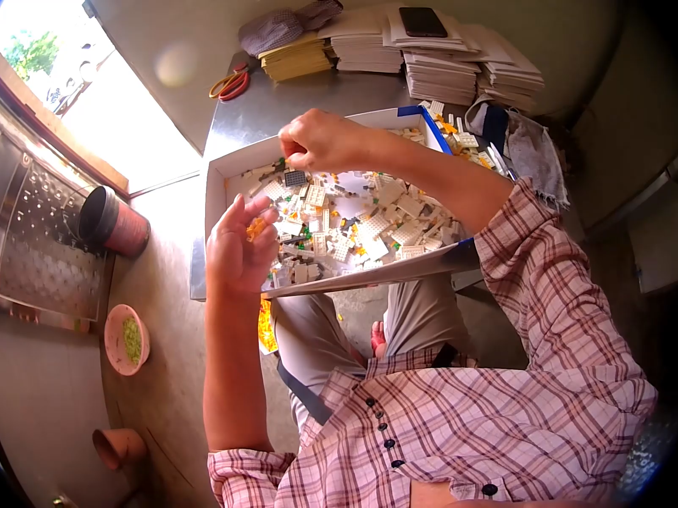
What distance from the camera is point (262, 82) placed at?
0.511 metres

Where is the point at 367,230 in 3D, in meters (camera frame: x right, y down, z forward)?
(0.039, -0.032, 0.351)

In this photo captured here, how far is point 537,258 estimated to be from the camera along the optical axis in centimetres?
22.3

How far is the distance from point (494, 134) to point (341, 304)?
0.805m

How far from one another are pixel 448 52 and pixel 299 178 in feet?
1.223

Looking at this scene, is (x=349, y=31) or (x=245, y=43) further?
(x=245, y=43)

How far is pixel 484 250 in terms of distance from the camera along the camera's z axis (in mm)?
265

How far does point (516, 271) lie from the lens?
26.3 cm

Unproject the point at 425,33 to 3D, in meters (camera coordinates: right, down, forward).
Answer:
(0.163, -0.394, 0.325)

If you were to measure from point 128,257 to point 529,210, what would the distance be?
1.746 meters

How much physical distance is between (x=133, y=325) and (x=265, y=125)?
50.20 inches

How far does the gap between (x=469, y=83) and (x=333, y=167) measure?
359 mm

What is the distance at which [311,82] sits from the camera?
0.490m

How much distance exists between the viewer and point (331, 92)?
474mm

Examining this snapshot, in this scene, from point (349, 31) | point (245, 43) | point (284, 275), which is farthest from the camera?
point (245, 43)

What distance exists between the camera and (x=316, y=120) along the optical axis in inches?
10.10

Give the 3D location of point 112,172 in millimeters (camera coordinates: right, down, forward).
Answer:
(-1702, -580, 1328)

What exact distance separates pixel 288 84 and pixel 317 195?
337 millimetres

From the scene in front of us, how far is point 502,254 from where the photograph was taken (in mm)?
256

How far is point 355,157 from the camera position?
0.838ft

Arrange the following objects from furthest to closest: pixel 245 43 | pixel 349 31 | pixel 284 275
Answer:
pixel 245 43, pixel 349 31, pixel 284 275

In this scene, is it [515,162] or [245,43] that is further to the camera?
[245,43]
